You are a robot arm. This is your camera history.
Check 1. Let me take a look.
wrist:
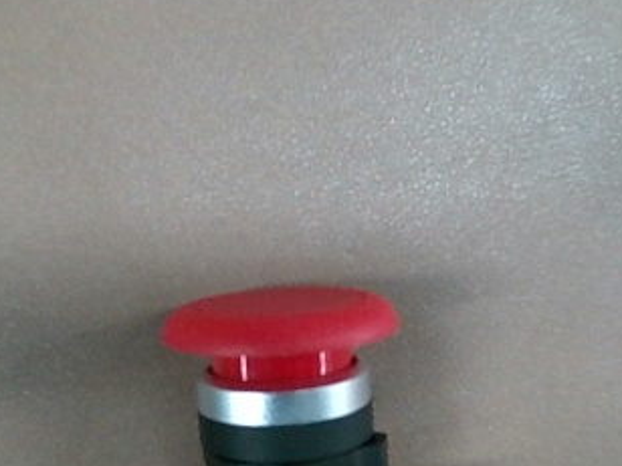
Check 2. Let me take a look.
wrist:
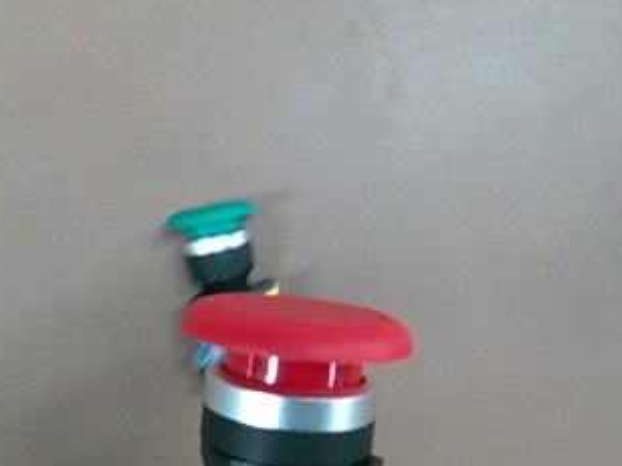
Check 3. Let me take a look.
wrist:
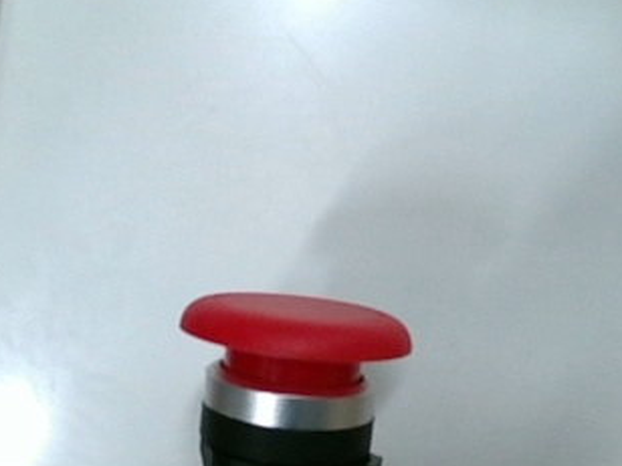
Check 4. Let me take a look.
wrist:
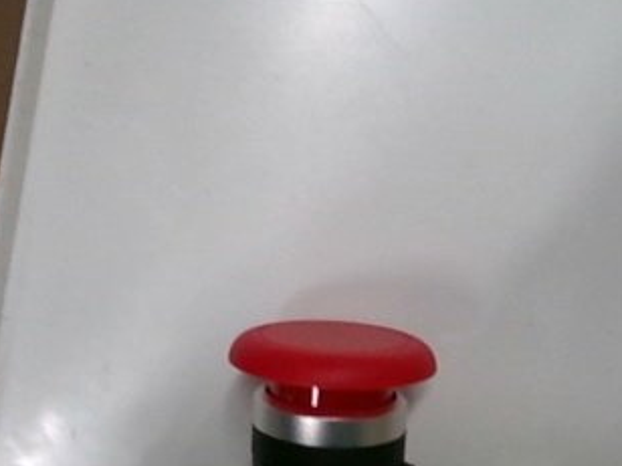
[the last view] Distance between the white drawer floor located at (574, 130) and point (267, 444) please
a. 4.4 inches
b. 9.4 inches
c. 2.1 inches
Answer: a
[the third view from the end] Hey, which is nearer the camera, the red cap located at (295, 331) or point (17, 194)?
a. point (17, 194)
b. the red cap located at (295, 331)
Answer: b
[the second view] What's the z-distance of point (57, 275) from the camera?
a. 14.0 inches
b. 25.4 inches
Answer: a
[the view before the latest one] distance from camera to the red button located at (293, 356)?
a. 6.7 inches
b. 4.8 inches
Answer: b
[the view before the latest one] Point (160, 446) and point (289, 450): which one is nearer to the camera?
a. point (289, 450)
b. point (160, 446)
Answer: a
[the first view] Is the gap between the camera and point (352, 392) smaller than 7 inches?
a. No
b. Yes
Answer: b
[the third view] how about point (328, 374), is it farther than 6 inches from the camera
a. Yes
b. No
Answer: b
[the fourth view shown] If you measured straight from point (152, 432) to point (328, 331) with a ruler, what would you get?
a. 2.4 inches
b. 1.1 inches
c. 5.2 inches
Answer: a
